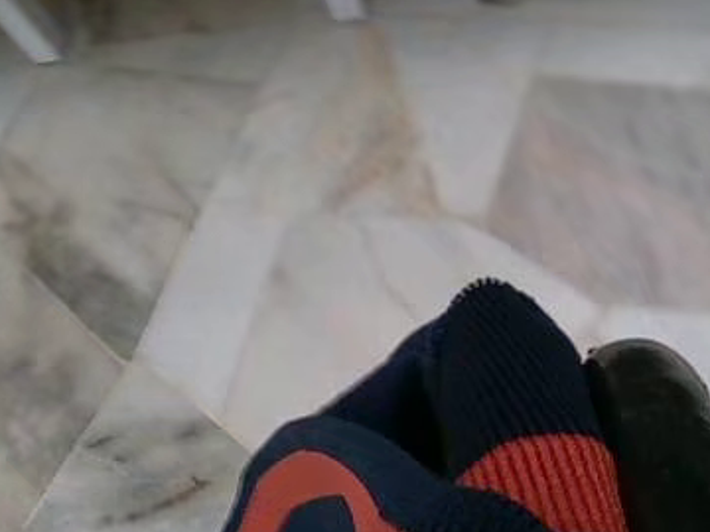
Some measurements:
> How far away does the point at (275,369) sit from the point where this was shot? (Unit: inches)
32.2 in
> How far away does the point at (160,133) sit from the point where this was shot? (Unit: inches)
39.4 in
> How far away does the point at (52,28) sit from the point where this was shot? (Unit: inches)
42.9 in
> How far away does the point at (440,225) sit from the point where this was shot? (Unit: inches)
33.0 in
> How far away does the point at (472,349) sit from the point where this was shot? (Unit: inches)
2.9 in
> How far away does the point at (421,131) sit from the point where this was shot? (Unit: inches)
35.3 in
